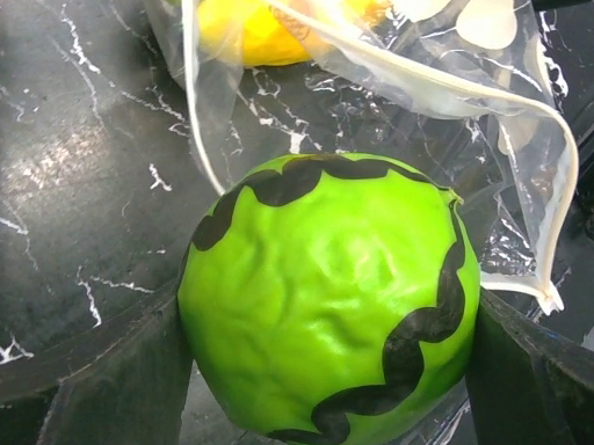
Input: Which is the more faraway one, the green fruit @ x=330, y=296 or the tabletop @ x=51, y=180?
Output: the tabletop
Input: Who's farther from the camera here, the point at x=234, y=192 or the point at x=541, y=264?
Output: the point at x=541, y=264
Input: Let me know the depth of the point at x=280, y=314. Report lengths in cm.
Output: 10.0 centimeters
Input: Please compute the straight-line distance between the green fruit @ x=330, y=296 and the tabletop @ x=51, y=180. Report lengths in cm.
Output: 18.5 centimeters
